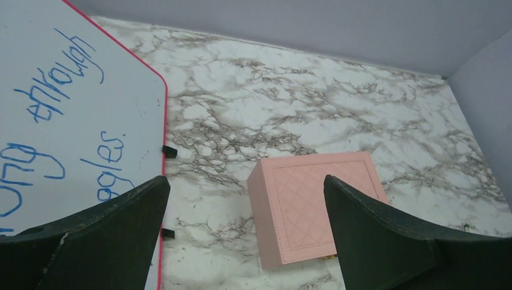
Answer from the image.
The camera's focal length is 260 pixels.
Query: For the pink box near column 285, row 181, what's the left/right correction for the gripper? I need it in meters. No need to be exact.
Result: right 0.05
